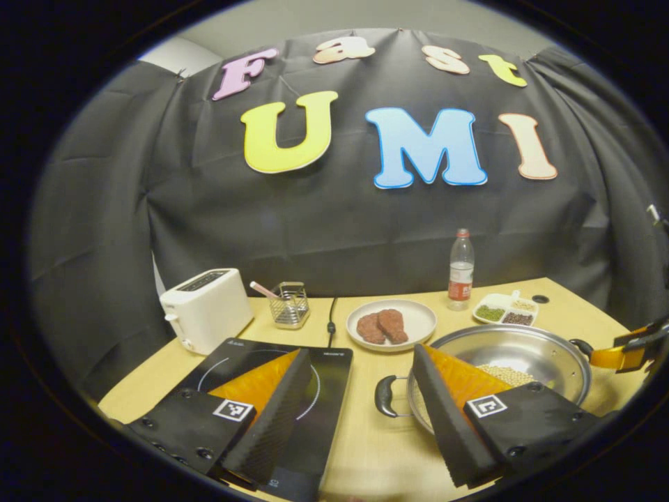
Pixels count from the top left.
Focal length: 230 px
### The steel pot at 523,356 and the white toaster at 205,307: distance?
638 mm

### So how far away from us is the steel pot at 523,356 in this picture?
227 mm

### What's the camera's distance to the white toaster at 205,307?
432 mm

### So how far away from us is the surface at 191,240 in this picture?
744 mm

